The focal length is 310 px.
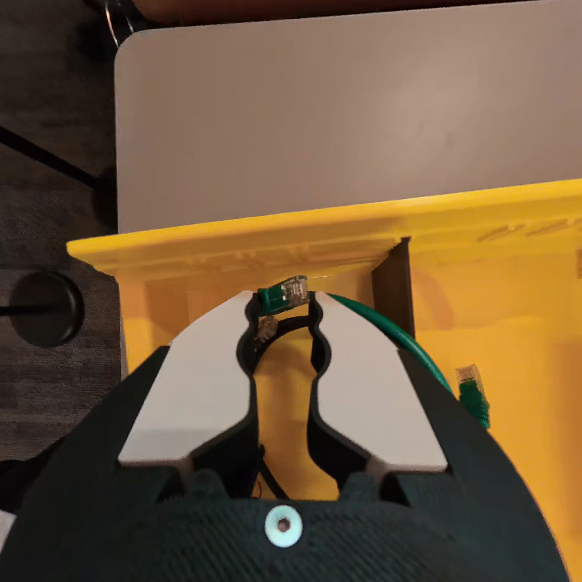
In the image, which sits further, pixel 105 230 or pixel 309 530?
pixel 105 230

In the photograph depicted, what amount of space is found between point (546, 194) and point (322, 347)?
0.301 feet

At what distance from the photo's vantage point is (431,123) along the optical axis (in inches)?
8.34

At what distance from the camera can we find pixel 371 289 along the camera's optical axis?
0.21 meters

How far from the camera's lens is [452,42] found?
0.698 feet

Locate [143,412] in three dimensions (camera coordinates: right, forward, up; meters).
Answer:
(-0.035, 0.071, -0.029)

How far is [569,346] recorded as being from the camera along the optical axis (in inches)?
7.81

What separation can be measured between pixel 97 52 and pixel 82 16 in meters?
0.13

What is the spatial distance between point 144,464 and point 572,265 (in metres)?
0.26

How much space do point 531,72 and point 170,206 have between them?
0.25 meters

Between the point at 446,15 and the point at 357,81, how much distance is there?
0.07 m

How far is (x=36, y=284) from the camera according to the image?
0.96 metres

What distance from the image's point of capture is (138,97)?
22.5 centimetres

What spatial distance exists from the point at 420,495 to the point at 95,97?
4.279ft

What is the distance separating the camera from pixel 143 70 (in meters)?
0.23

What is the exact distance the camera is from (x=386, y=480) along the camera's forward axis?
0.06 metres

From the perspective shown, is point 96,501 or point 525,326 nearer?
point 96,501

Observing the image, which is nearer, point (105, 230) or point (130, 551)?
point (130, 551)

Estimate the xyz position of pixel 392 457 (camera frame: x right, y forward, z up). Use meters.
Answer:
(0.021, 0.063, -0.036)

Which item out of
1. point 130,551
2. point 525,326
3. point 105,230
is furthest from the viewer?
point 105,230

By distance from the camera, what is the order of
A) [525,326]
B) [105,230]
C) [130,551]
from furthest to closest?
[105,230]
[525,326]
[130,551]

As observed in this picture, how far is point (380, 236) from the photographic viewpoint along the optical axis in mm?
133

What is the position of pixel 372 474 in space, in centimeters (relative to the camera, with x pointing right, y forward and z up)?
(1.7, 6.2, -3.8)
